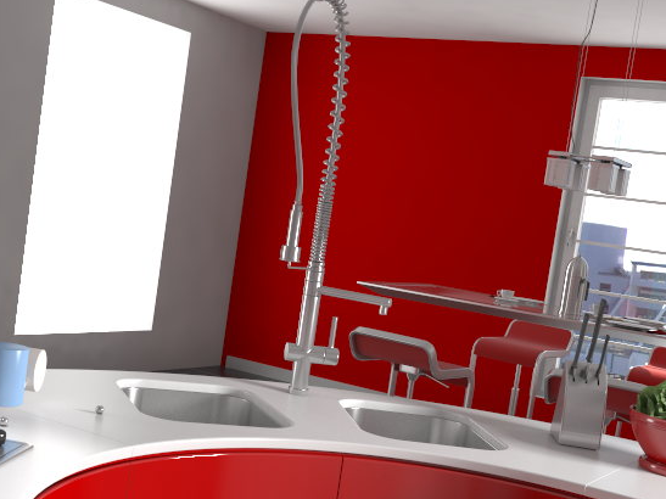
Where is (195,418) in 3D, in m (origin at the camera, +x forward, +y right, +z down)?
(2.45, -0.32, 0.39)

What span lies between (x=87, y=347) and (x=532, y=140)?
10.6 ft

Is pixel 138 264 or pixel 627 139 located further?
pixel 138 264

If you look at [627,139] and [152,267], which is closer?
[627,139]

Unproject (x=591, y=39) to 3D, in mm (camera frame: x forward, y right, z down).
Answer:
(6846, 1606, -1305)

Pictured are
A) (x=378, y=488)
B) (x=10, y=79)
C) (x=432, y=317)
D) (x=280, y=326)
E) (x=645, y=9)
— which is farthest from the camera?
(x=280, y=326)

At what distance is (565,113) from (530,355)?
79.9 inches

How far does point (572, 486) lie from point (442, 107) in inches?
226

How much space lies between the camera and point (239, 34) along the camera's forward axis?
803cm

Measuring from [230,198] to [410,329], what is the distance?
5.72 ft

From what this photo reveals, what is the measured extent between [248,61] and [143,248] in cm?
166

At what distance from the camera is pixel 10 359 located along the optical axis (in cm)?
183

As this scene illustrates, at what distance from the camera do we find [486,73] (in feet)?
24.3

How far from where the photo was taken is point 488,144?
737 cm

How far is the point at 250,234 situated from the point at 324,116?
108 cm

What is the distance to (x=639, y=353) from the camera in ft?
22.7

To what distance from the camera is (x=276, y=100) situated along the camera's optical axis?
8.24 meters

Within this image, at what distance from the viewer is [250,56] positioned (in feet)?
26.8

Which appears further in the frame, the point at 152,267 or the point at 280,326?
the point at 280,326

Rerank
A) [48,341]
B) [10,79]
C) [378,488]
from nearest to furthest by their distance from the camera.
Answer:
[378,488] < [10,79] < [48,341]

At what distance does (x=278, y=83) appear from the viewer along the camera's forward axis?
8246 mm

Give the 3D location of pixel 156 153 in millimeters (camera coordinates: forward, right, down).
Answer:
(7658, -1253, -676)

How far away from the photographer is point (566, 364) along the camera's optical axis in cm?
241
